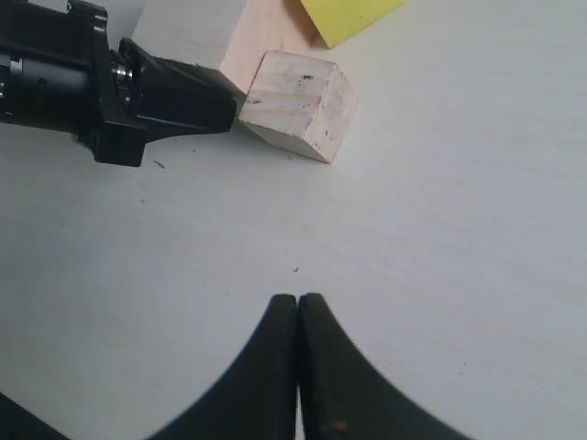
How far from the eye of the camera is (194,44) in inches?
10.56

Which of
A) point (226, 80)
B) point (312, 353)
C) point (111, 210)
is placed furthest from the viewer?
point (111, 210)

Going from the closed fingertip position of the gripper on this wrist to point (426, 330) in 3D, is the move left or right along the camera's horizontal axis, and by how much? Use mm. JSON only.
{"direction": "right", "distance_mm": 75}

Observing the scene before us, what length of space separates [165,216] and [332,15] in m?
0.192

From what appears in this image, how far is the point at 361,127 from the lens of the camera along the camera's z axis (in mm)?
304

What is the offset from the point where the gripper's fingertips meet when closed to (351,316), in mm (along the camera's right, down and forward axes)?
(35, 36, 157)

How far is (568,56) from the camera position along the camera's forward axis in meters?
0.263

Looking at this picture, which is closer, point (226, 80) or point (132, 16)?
point (226, 80)

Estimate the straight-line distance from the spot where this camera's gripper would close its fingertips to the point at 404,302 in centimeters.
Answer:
16.2

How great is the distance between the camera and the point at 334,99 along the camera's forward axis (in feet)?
0.908

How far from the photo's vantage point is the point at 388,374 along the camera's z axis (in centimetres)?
26.1

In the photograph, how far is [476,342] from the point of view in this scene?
24.7 cm

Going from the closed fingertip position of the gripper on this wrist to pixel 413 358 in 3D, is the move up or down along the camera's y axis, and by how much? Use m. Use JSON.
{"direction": "down", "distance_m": 0.055}

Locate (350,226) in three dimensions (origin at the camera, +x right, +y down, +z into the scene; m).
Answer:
(0.038, 0.016, 0.291)

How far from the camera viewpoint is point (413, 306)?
0.264 m

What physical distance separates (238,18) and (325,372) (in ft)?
0.751

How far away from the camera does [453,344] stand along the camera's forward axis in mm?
251

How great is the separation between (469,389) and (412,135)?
0.494 feet

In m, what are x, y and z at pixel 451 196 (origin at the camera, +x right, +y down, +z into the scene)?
(0.095, -0.003, 0.270)

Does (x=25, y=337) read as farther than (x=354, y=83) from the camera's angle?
Yes

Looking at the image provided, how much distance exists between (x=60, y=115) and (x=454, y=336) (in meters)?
0.239

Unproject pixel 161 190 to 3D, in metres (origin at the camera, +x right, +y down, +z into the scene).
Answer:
(-0.104, -0.010, 0.362)

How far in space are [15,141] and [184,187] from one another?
22.2 cm

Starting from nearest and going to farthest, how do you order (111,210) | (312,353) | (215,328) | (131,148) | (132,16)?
(312,353) → (131,148) → (215,328) → (111,210) → (132,16)

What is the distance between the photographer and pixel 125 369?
33.7 cm

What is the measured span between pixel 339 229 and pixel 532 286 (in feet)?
0.369

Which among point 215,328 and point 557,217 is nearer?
point 557,217
